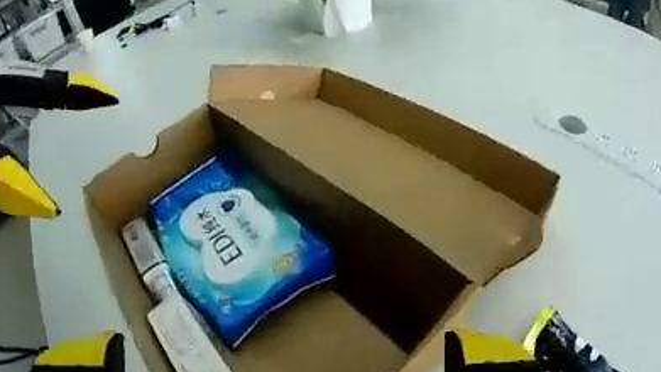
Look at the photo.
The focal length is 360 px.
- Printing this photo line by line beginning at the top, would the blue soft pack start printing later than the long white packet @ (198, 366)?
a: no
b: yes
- a
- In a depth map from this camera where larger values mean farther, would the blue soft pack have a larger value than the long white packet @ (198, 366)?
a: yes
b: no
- a
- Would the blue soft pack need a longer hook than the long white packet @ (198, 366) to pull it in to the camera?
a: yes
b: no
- a
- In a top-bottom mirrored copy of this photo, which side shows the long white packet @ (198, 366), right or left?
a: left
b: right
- a
